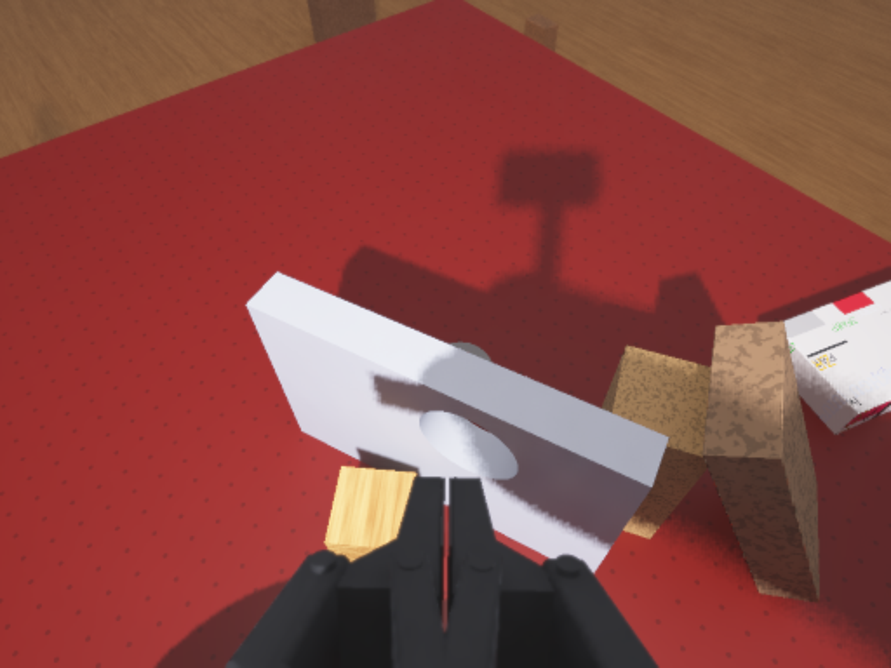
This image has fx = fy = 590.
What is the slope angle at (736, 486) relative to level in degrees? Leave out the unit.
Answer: 90
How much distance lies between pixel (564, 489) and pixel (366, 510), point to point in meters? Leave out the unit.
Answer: 0.10
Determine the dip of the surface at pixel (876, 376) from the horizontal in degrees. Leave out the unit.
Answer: 0
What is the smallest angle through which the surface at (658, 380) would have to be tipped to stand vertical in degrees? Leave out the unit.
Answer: 90
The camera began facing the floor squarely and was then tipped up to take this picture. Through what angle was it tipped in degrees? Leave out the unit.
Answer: 37
